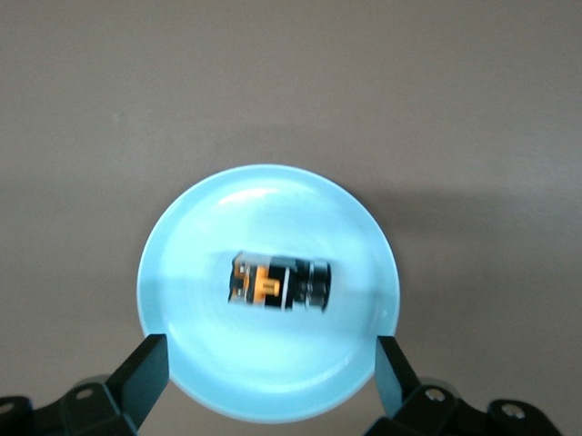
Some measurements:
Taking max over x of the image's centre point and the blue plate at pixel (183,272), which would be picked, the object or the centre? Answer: the centre
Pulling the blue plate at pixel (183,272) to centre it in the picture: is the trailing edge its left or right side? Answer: left
